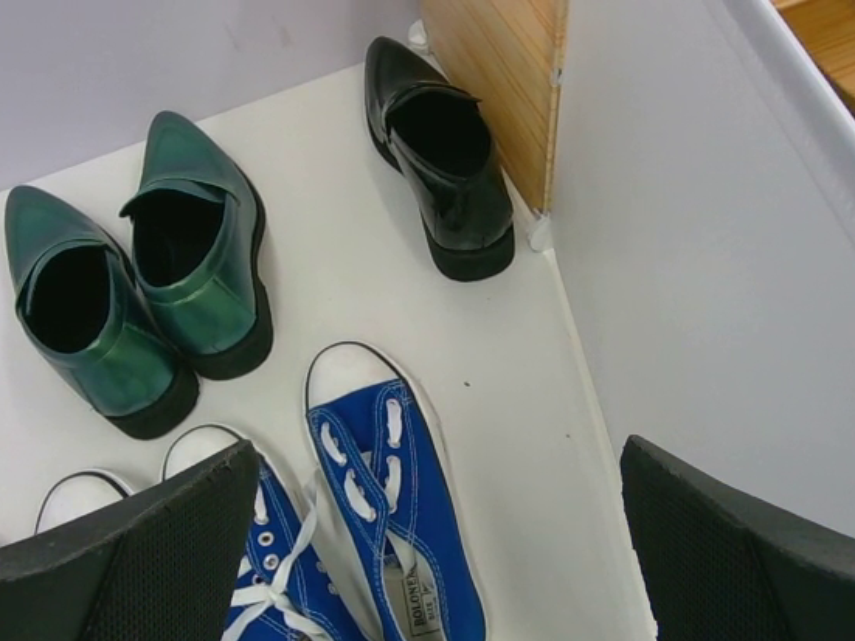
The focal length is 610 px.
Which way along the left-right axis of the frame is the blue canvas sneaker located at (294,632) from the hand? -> left
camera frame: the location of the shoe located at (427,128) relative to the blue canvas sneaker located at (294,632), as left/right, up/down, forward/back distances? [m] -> right by 0.076, then up by 0.361, then forward by 0.150
